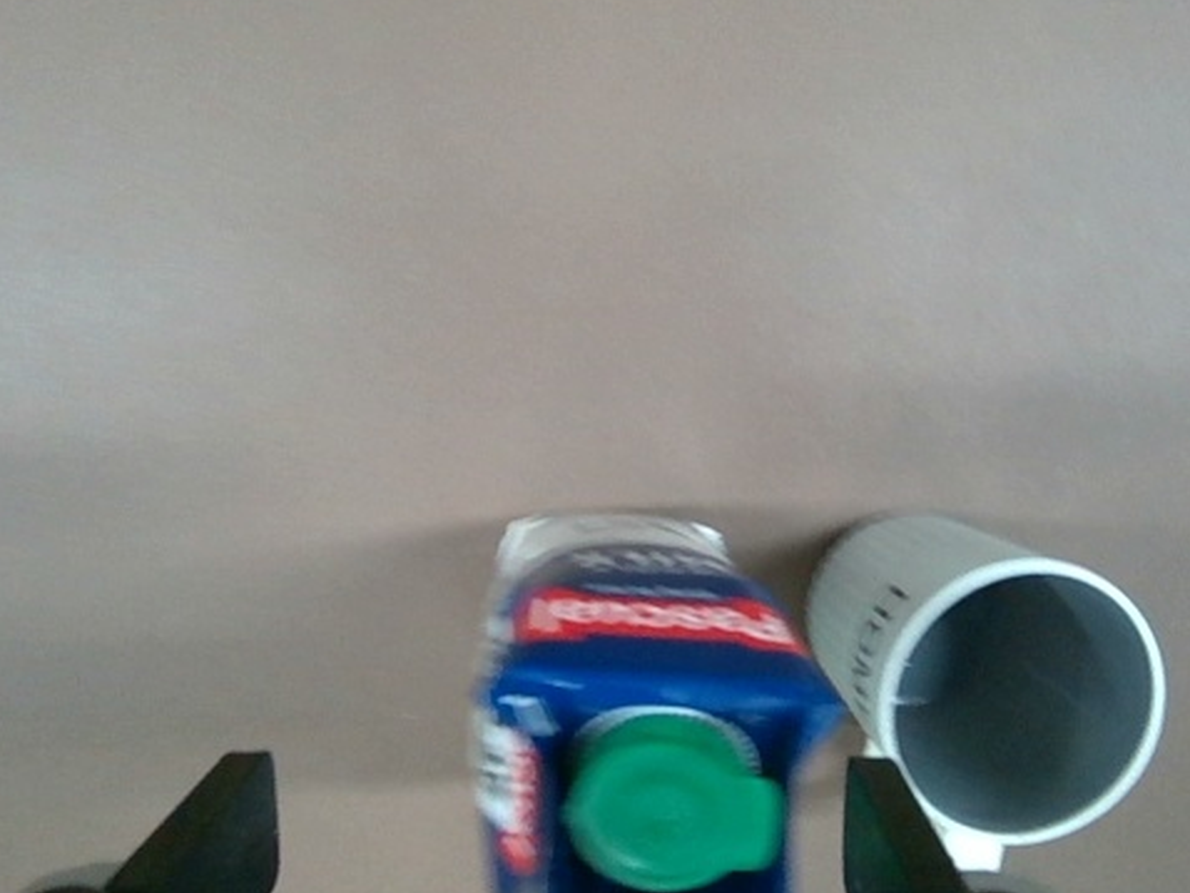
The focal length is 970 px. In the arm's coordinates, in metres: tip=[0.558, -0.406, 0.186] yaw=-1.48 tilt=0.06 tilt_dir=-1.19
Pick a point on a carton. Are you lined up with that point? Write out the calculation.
Carton: pixel (638, 814)
Spot straight below the gripper: (559, 807)
Offset right in the image: about 0.013 m
Offset up in the image: about 0.000 m
Image right, in the arm's axes = (cos(yaw), sin(yaw)) = (cos(-1.48), sin(-1.48)) = (0.091, -0.996)
Image up, in the arm's axes = (-sin(yaw), cos(yaw)) = (0.996, 0.091)
Move = offset right * image right + offset up * image up = 0.013 * (0.091, -0.996) + 0.000 * (0.996, 0.091) = (0.001, -0.013) m
New position = tip + move = (0.558, -0.406) + (0.001, -0.013) = (0.559, -0.419) m
Distance to move = sqrt(0.001^2 + (-0.013)^2) = 0.013 m
Lined up (within 0.02 m)? 0.013 < 0.02, so yes
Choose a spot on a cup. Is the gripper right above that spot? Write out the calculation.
Cup: pixel (1021, 700)
Spot straight below the gripper: (559, 807)
Offset right in the image: about 0.151 m
Offset up in the image: about -0.035 m (measured in the arm's xy plane; from this camera angle, the point appears above the landing spot)
Image right, in the arm's axes = (cos(yaw), sin(yaw)) = (cos(-1.48), sin(-1.48)) = (0.091, -0.996)
Image up, in the arm's axes = (-sin(yaw), cos(yaw)) = (0.996, 0.091)
Move = offset right * image right + offset up * image up = 0.151 * (0.091, -0.996) + (-0.035) * (0.996, 0.091) = (-0.021, -0.154) m
New position = tip + move = (0.558, -0.406) + (-0.021, -0.154) = (0.537, -0.560) m
Distance to move = sqrt((-0.021)^2 + (-0.154)^2) = 0.155 m
Lined up (within 0.02 m)? 0.155 >= 0.02, so no
